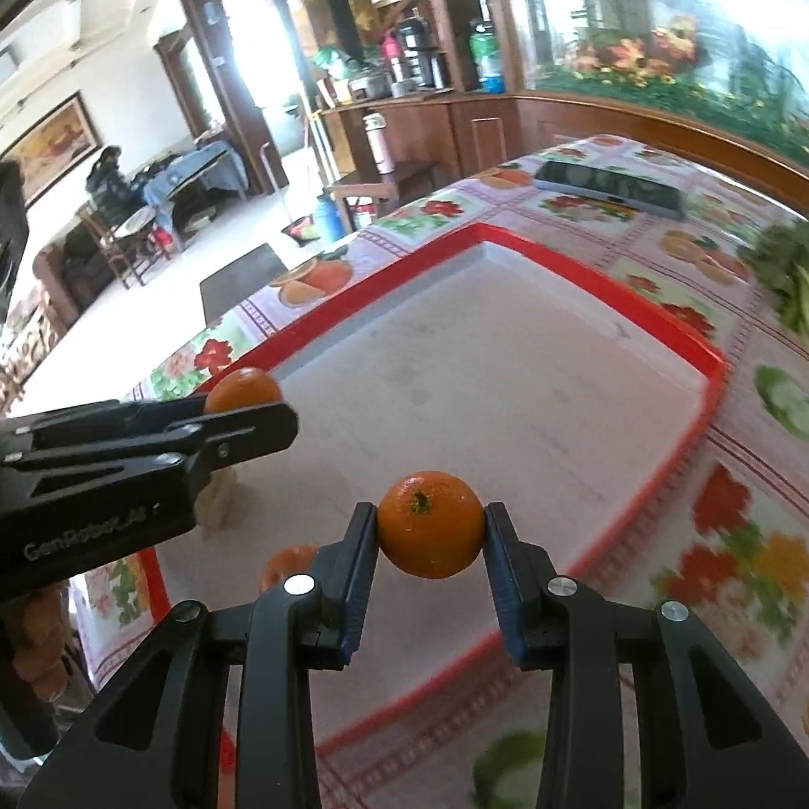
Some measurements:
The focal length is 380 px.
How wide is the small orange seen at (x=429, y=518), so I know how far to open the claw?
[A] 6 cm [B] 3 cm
B
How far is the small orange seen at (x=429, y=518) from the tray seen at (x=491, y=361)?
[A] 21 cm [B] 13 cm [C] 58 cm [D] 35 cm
B
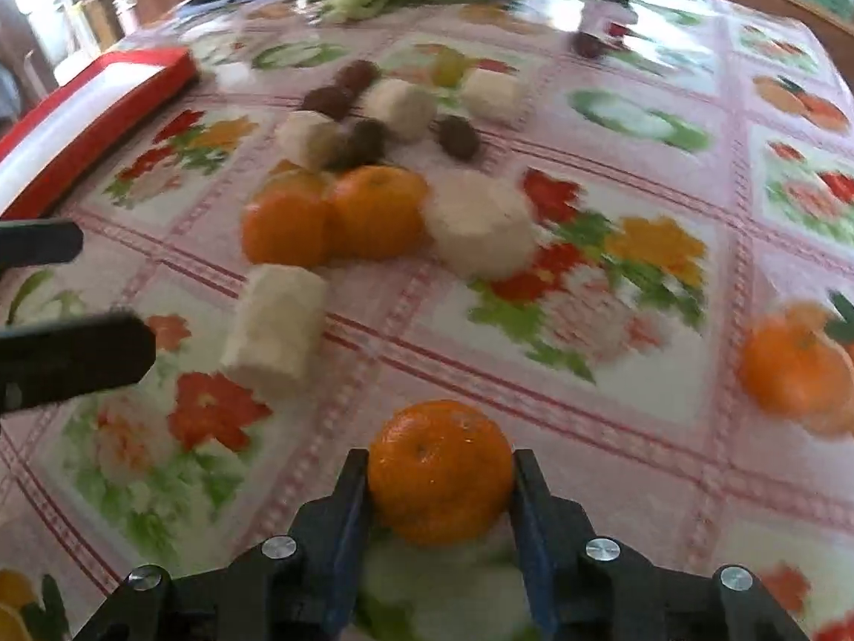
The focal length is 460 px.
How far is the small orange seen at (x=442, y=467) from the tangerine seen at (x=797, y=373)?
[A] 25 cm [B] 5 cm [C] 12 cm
C
